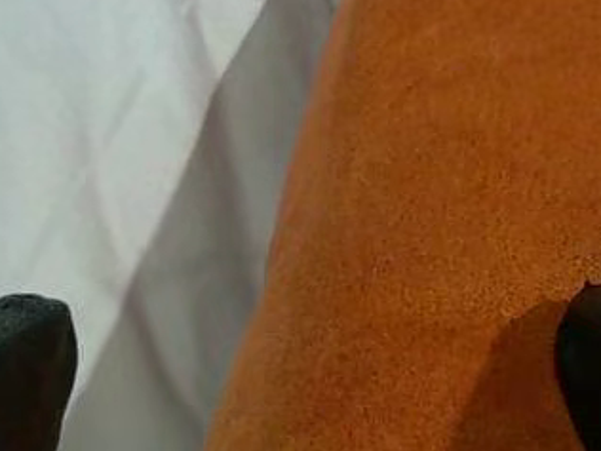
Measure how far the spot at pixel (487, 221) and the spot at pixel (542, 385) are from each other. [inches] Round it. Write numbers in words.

one inch

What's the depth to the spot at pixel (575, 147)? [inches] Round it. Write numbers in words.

five inches

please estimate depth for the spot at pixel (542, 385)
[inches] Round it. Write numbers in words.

four inches

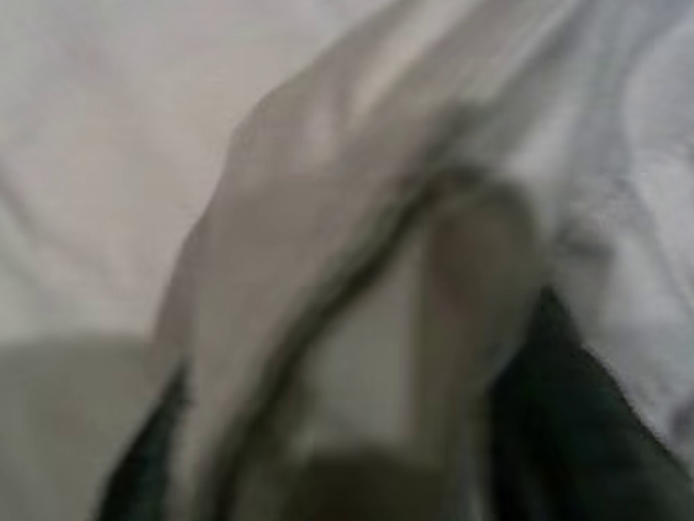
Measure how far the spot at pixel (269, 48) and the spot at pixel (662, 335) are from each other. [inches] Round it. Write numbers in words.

three inches

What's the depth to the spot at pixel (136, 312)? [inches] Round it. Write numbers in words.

four inches

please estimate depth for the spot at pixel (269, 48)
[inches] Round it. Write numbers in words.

four inches

